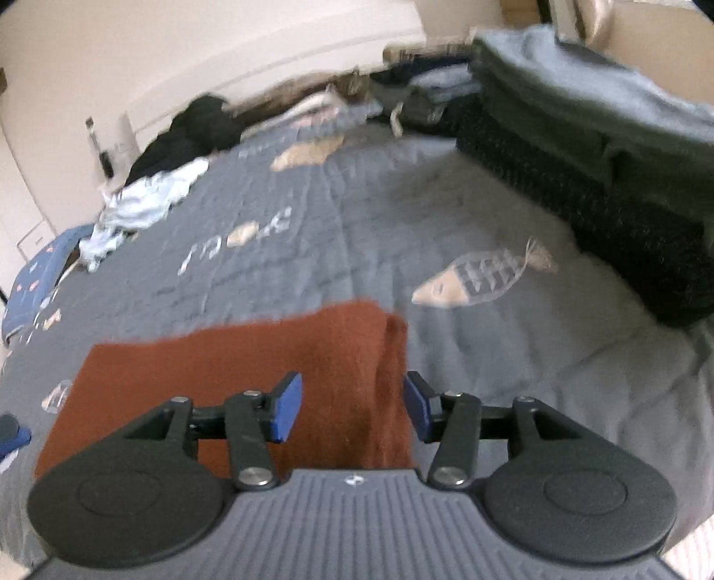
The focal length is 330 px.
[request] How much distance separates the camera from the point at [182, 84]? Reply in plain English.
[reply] Looking through the camera, the point at [182, 84] is about 134 centimeters away.
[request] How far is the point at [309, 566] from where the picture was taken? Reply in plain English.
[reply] The camera is separated from the point at [309, 566] by 4 centimeters.
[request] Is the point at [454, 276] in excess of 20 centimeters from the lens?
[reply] Yes
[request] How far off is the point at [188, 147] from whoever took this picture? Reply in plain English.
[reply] The distance between the lens and the point at [188, 147] is 118 centimeters.
